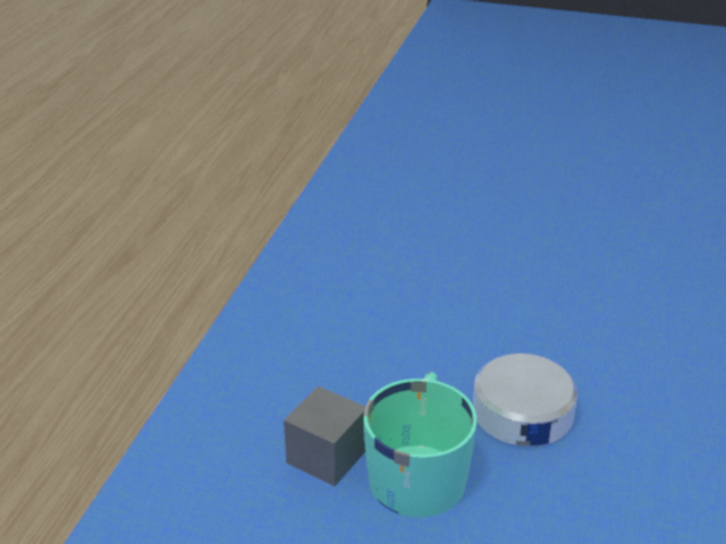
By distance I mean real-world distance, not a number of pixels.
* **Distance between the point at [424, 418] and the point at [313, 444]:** 94 mm
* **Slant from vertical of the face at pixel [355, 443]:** 0 degrees
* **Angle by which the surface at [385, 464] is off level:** 87 degrees
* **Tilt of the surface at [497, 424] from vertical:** 0 degrees
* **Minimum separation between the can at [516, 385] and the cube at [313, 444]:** 96 mm
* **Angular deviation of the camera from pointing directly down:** 55 degrees
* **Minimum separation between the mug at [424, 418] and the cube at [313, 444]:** 9 mm
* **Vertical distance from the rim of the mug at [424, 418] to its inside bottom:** 67 mm
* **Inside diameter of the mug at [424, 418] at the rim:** 80 mm
